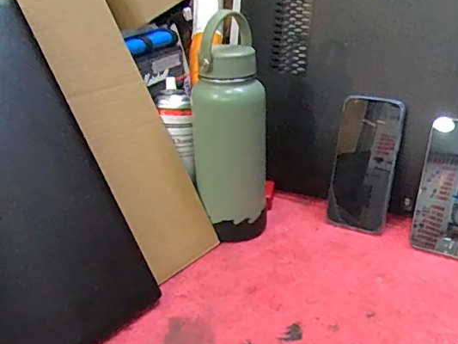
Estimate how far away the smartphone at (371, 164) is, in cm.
63.9
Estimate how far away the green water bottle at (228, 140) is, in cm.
60.0
